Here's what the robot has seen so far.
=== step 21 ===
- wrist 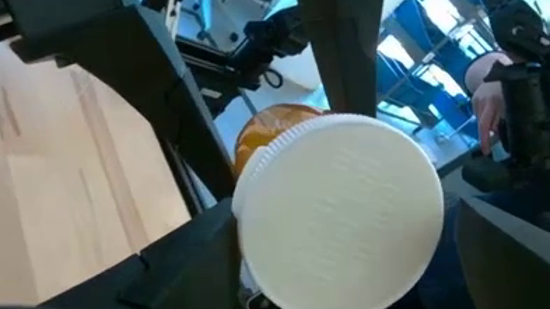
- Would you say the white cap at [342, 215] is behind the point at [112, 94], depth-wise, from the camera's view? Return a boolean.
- false
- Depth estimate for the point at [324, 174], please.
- I'd say 0.092 m.
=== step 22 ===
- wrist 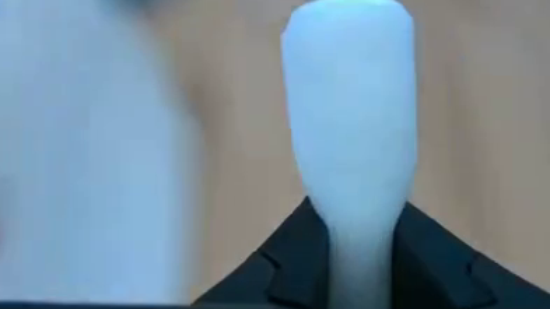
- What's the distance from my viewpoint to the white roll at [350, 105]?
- Looks like 0.084 m.
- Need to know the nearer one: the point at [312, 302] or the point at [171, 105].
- the point at [312, 302]
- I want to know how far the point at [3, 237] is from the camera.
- It's 0.430 m away.
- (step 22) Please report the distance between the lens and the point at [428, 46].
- The point at [428, 46] sits about 0.412 m away.
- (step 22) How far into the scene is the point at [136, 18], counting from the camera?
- Looks like 0.505 m.
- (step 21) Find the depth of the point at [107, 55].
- 0.114 m from the camera.
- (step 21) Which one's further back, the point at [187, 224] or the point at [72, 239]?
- Looks like the point at [72, 239].
